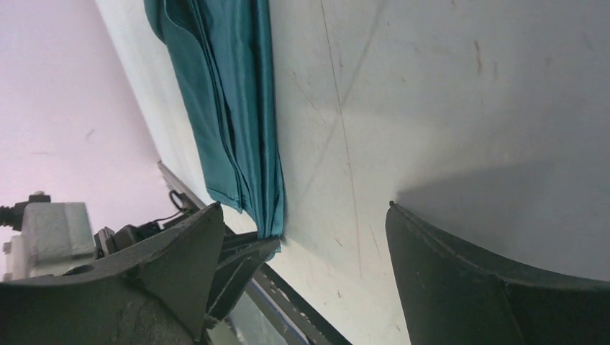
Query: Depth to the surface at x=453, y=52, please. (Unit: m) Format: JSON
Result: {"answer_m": 0.098}
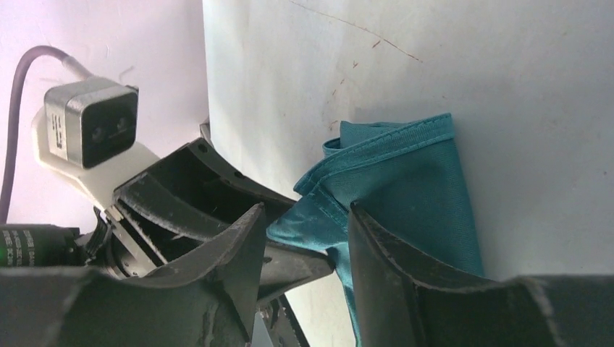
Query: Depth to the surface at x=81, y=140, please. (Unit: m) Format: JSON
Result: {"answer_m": 0.170}
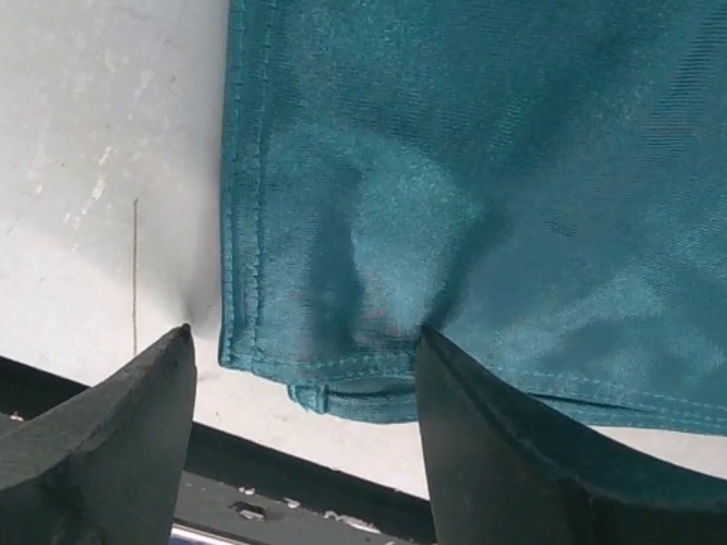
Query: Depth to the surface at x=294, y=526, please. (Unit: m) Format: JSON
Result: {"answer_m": 0.238}
